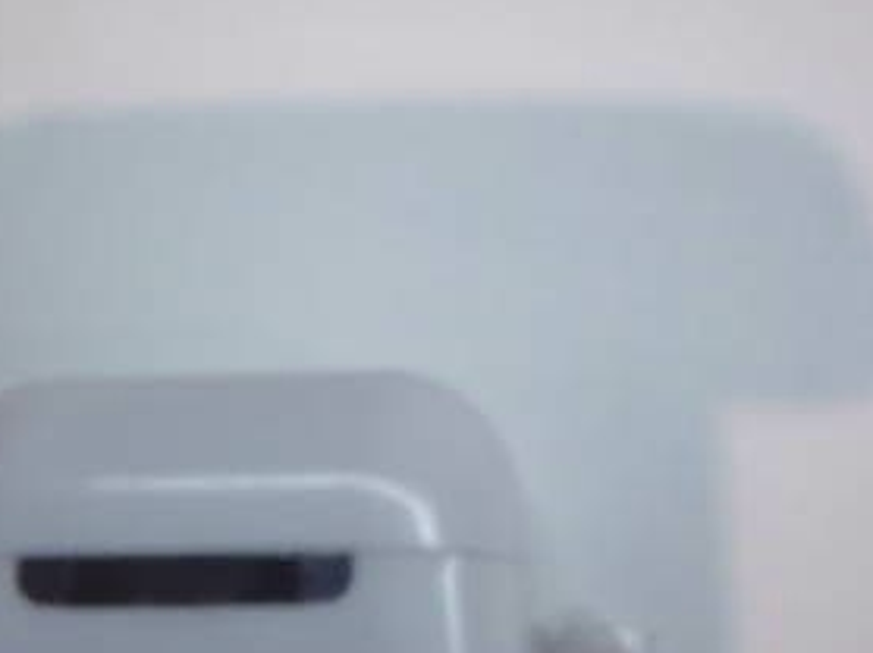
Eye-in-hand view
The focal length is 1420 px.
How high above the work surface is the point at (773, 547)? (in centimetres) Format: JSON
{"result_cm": 0.0}

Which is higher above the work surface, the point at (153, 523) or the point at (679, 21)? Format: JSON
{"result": "point at (153, 523)"}

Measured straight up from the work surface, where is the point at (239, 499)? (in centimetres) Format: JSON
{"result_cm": 2.0}

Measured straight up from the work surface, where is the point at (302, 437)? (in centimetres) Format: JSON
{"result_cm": 1.8}

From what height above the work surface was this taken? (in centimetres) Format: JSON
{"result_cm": 11.5}

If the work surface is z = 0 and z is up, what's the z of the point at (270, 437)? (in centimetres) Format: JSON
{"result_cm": 1.8}

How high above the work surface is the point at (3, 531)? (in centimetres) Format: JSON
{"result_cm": 2.1}

